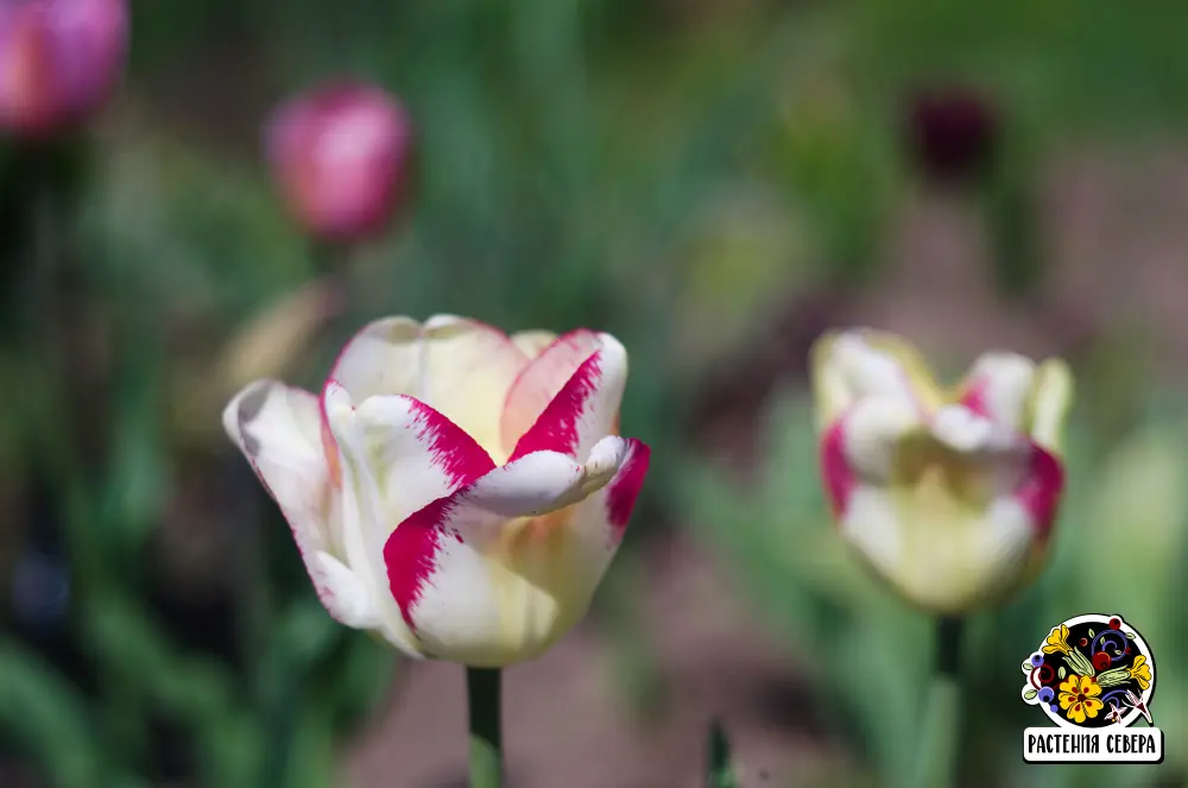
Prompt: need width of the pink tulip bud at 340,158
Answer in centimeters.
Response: 5.2 centimeters.

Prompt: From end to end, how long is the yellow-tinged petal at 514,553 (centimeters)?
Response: 5.0 centimeters.

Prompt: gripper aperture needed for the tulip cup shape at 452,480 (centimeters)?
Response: 7.1 centimeters.

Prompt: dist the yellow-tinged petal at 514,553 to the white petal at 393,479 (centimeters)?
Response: 2.5 centimeters.

